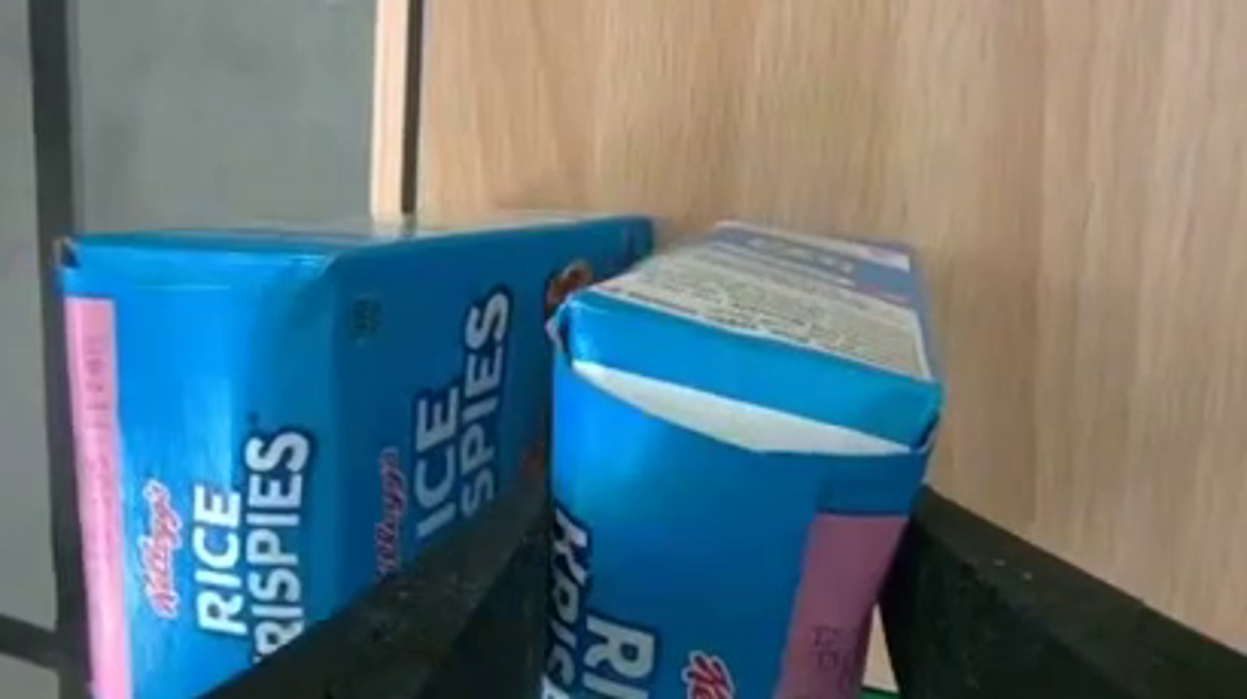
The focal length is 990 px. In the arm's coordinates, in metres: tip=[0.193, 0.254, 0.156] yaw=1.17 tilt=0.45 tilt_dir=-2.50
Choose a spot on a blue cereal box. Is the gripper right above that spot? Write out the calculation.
Blue cereal box: pixel (710, 557)
Going straight down, the gripper lands at: (716, 522)
Gap right in the image ≈ 0.005 m
Gap up in the image ≈ 0.002 m
Image right, in the arm's axes = (cos(yaw), sin(yaw)) = (cos(1.17), sin(1.17)) = (0.390, 0.921)
Image up, in the arm's axes = (-sin(yaw), cos(yaw)) = (-0.921, 0.390)
Move = gap right × image right + gap up × image up = 0.005 × (0.390, 0.921) + 0.002 × (-0.921, 0.390) = (0.000, 0.005) m
New position = tip + move = (0.193, 0.254) + (0.000, 0.005) = (0.193, 0.259) m
Distance to move = √(0.000² + 0.005²) = 0.005 m
Lined up (within 0.02 m)? 0.005 < 0.02, so yes
